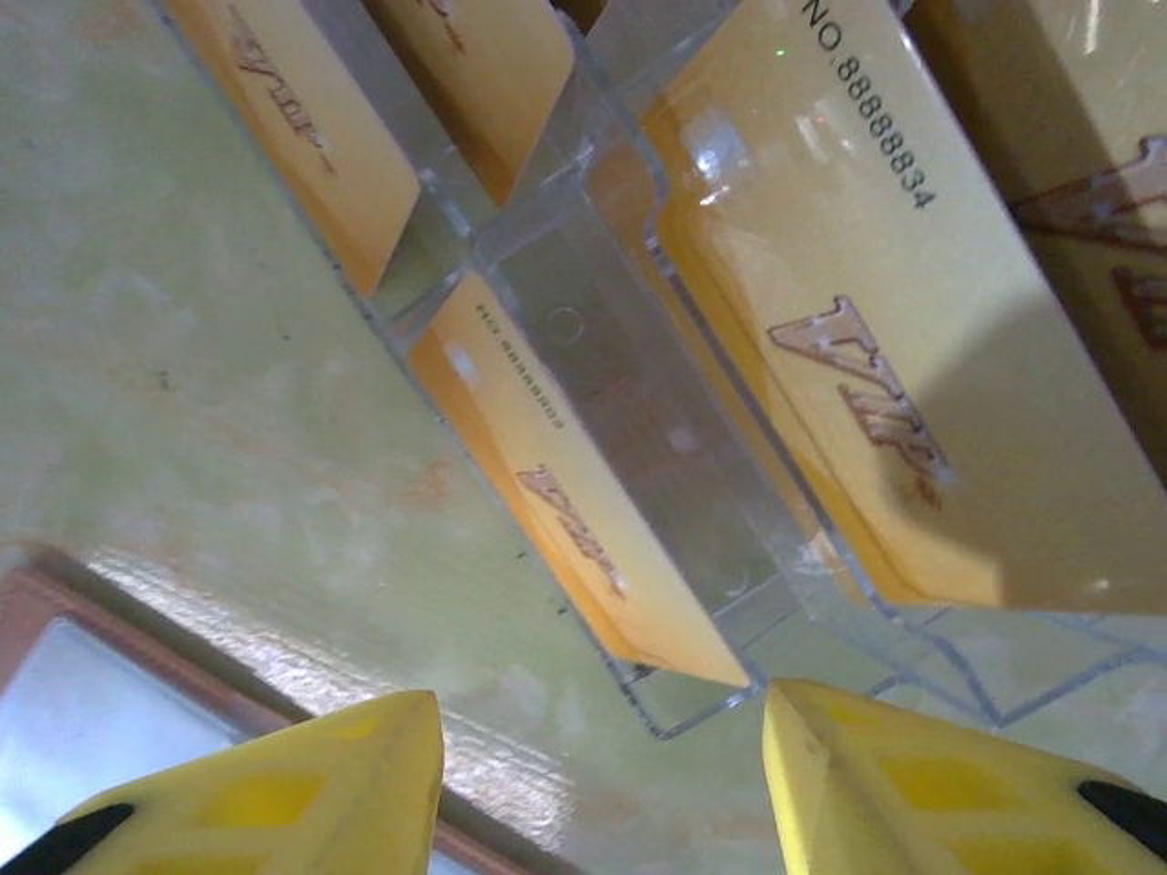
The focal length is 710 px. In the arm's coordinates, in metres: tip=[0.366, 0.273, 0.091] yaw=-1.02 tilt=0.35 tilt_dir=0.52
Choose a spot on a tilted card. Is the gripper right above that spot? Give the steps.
Tilted card: at (557, 493)
Spot straight below the gripper: (596, 592)
Offset right in the image: about -0.007 m
Offset up in the image: about 0.022 m
Image right, in the arm's axes = (cos(yaw), sin(yaw)) = (cos(-1.02), sin(-1.02)) = (0.523, -0.852)
Image up, in the arm's axes = (-sin(yaw), cos(yaw)) = (0.852, 0.523)
Move = offset right * image right + offset up * image up = -0.007 * (0.523, -0.852) + 0.022 * (0.852, 0.523) = (0.015, 0.017) m
New position = tip + move = (0.366, 0.273) + (0.015, 0.017) = (0.381, 0.290) m
Length of the move = sqrt(0.015^2 + 0.017^2) = 0.023 m
Lined up (within 0.02 m)? 0.023 >= 0.02, so no
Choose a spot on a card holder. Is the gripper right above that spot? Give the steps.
Card holder: at (666, 411)
Spot straight below the gripper: (596, 592)
Offset right in the image: about 0.018 m
Offset up in the image: about 0.036 m
Image right, in the arm's axes = (cos(yaw), sin(yaw)) = (cos(-1.02), sin(-1.02)) = (0.523, -0.852)
Image up, in the arm's axes = (-sin(yaw), cos(yaw)) = (0.852, 0.523)
Move = offset right * image right + offset up * image up = 0.018 * (0.523, -0.852) + 0.036 * (0.852, 0.523) = (0.040, 0.003) m
New position = tip + move = (0.366, 0.273) + (0.040, 0.003) = (0.406, 0.276) m
Length of the move = sqrt(0.040^2 + 0.003^2) = 0.040 m
Lined up (within 0.02 m)? 0.040 >= 0.02, so no
